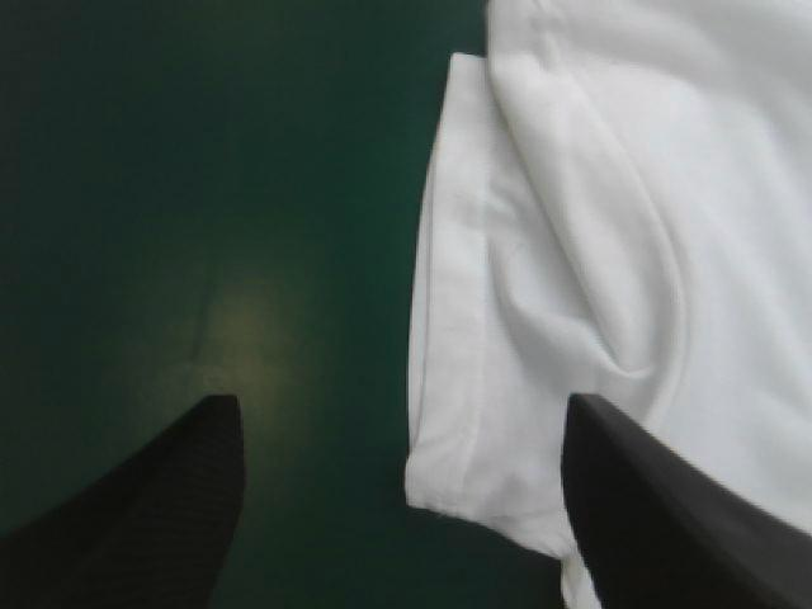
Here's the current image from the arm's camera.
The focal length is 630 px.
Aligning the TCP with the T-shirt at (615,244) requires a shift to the right.
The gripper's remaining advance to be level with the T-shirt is 137 millimeters.
